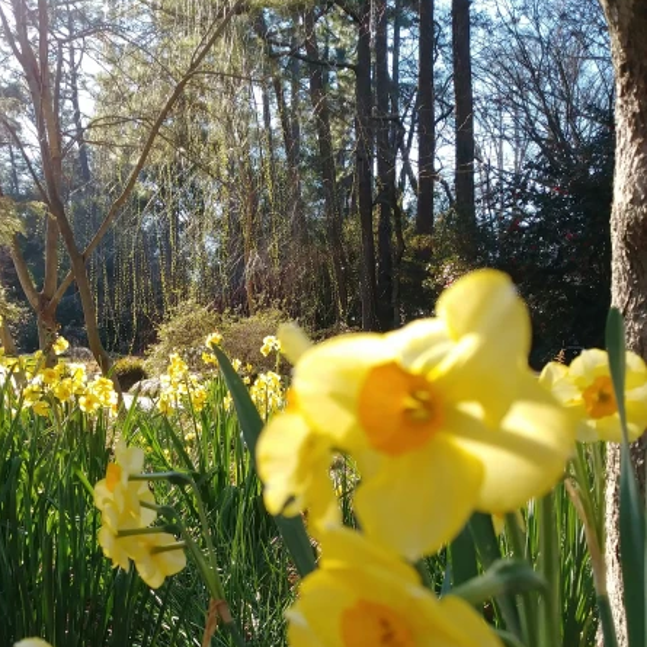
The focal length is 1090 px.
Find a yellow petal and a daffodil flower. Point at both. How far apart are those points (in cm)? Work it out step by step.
Yellow petal: pixel (518, 448), depth ≈ 16.7 cm
Daffodil flower: pixel (438, 416), depth ≈ 17.7 cm
Difference across the image ≈ 1.2 cm
Depth difference = 17.7 - 16.7 = 1.0 cm
Total distance = sqrt(difference across the image^2 + depth difference^2) = sqrt(1.2^2 + 1.0^2) = 1.6 cm
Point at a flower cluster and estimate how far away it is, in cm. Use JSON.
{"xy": [409, 502], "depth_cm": 17.2}
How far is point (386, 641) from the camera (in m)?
0.187
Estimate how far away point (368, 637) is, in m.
0.185
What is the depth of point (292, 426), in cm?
18.5
